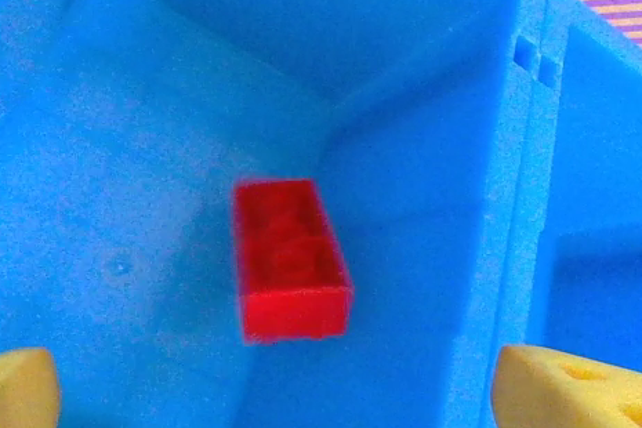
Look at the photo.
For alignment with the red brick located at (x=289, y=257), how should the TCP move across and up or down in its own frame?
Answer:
right by 0.5cm / down by 2.2cm
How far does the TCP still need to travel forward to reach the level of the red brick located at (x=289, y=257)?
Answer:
about 6.7cm
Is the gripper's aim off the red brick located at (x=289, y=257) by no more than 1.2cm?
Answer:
no
